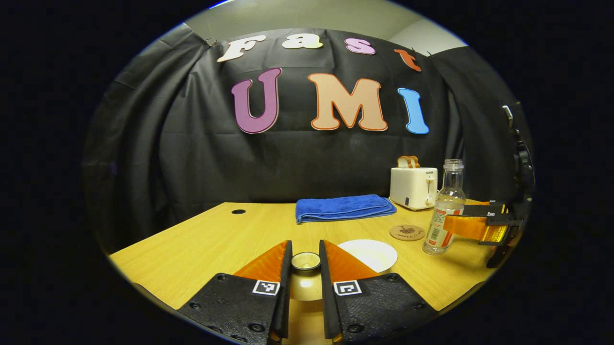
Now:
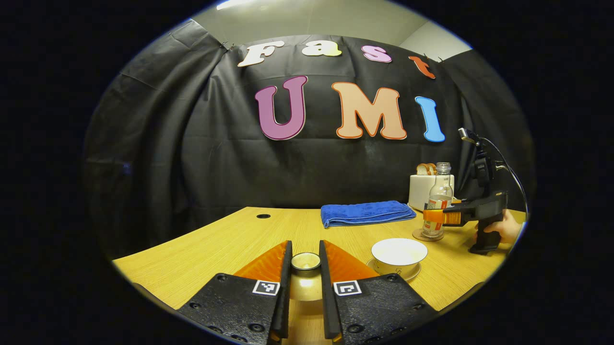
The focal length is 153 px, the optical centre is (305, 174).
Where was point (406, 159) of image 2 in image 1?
[386, 151]
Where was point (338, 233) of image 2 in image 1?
[310, 229]
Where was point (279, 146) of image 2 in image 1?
[255, 140]
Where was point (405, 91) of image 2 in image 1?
[387, 83]
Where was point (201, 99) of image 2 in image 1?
[179, 96]
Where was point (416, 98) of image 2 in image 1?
[399, 90]
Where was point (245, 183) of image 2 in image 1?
[221, 178]
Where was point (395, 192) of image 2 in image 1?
[374, 185]
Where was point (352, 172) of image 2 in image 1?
[329, 165]
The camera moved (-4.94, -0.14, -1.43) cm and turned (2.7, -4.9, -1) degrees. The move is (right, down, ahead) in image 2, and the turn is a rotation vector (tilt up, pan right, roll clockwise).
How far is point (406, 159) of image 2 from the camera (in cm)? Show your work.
In image 1: (386, 151)
Lens distortion: too large to triangulate
Depth ≈ 59.2 cm
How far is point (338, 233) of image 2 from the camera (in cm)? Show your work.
In image 1: (310, 229)
Lens distortion: too large to triangulate
Depth ≈ 39.1 cm
